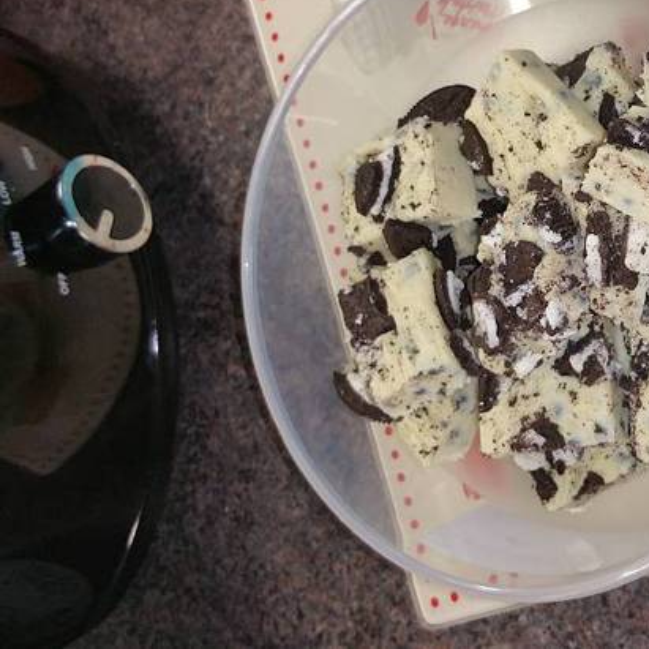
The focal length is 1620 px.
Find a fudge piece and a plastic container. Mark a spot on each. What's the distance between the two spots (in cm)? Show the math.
Fudge piece: at (529, 283), depth ≈ 43.4 cm
Plastic container: at (313, 261), depth ≈ 50.6 cm
Gap in the image plane ≈ 6.8 cm
Depth gap = 50.6 - 43.4 = 7.2 cm
Distance = √(gap in the image plane² + depth gap²) = √(6.8² + 7.2²) = 9.9 cm
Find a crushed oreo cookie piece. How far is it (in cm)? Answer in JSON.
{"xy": [441, 105], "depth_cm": 46.6}
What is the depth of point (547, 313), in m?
0.43
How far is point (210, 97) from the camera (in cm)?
55.0
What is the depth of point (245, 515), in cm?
54.0
